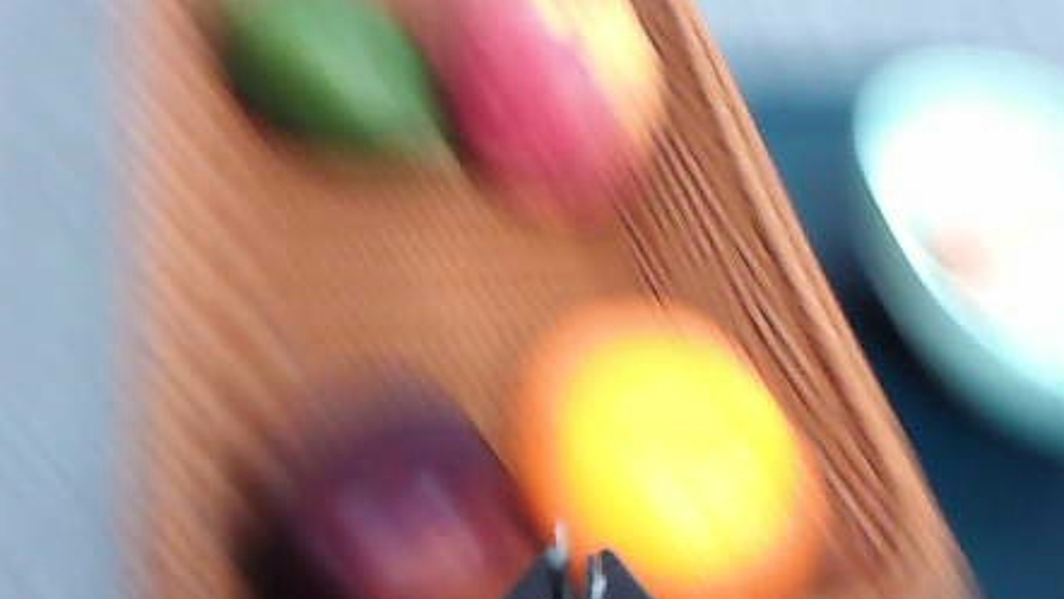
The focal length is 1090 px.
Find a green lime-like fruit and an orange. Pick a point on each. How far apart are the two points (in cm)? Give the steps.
Green lime-like fruit: pixel (323, 66), depth: about 35.8 cm
Orange: pixel (655, 446), depth: about 27.5 cm
Gap across the image: about 15.5 cm
Depth gap = 35.8 - 27.5 = 8.3 cm
Straight-line distance = sqrt(gap across the image^2 + depth gap^2) = sqrt(15.5^2 + 8.3^2) = 17.6 cm
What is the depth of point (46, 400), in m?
0.328
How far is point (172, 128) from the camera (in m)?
0.314
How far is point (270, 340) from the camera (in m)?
0.336
